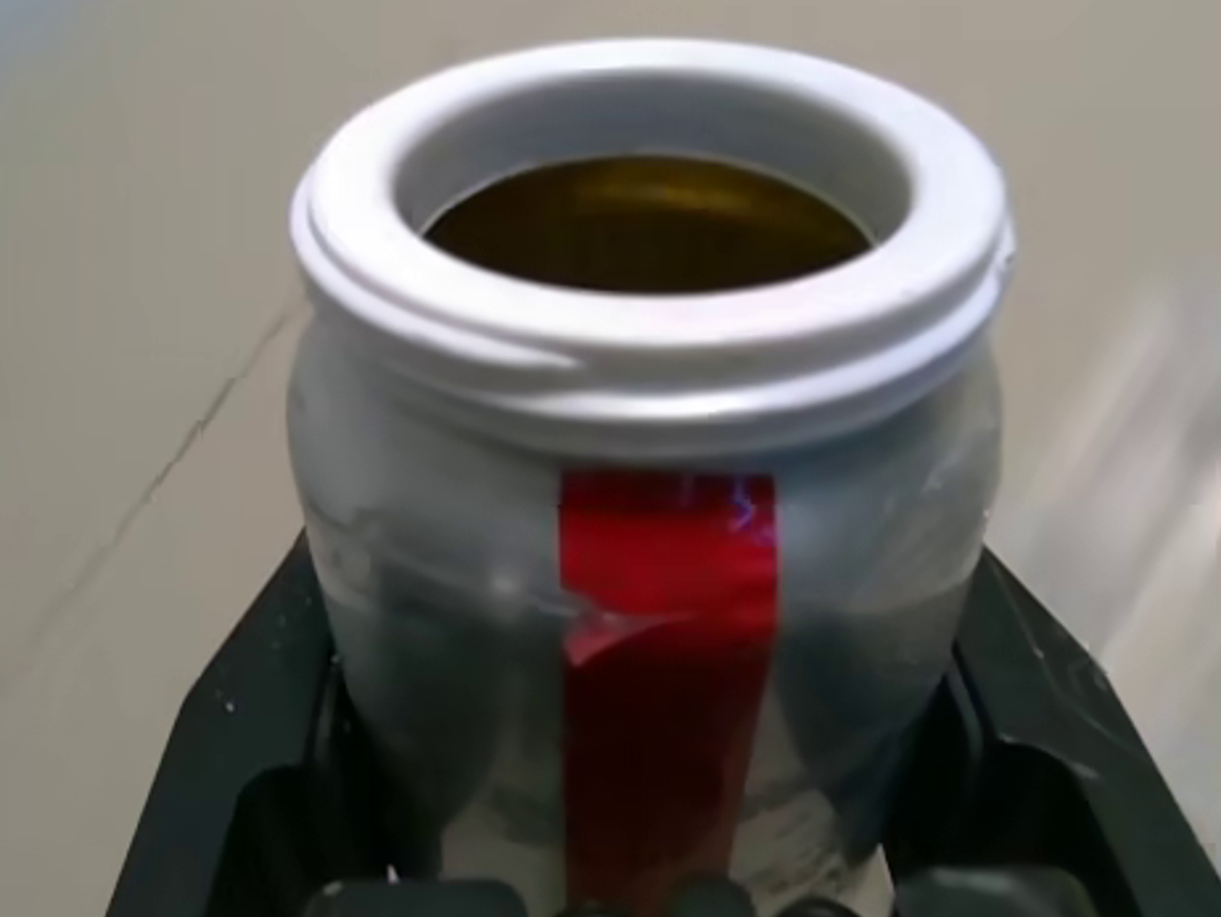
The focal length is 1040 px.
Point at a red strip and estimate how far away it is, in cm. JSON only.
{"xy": [672, 553], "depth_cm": 6.3}
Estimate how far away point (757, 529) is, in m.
0.06
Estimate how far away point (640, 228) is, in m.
0.09
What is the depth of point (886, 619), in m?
0.07
